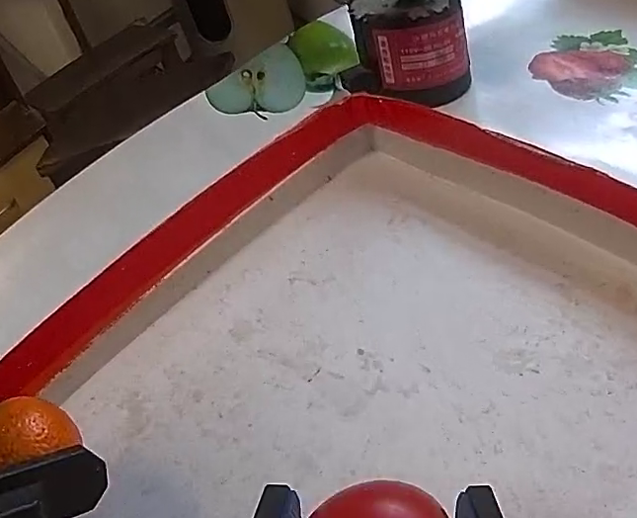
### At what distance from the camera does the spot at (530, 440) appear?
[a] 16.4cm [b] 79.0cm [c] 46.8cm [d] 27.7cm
[a] 16.4cm

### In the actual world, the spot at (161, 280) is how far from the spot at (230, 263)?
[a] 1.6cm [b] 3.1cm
[b] 3.1cm

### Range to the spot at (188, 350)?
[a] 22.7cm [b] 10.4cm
[a] 22.7cm

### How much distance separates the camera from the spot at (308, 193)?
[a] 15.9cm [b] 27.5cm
[b] 27.5cm

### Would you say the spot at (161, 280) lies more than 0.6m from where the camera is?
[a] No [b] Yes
[a] No

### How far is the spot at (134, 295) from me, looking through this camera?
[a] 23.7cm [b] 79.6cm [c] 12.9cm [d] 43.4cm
[a] 23.7cm

